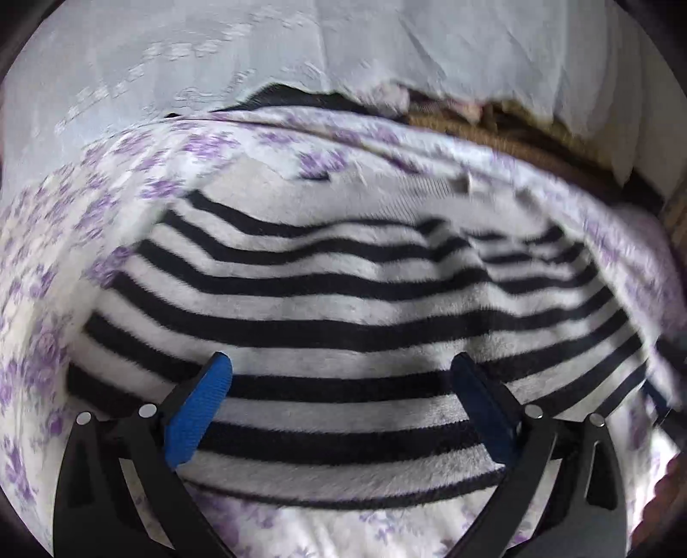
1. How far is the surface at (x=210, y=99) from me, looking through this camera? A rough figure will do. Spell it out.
thirty-eight centimetres
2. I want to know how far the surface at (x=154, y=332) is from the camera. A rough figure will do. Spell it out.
eleven centimetres
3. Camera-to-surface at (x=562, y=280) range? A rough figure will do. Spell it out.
eighteen centimetres
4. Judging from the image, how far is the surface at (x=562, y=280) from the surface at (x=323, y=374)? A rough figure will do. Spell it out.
twenty-two centimetres
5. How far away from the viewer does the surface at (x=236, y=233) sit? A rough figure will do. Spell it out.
seventeen centimetres
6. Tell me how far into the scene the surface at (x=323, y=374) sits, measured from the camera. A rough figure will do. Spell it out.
eleven centimetres
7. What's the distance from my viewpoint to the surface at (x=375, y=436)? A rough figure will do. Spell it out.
nine centimetres
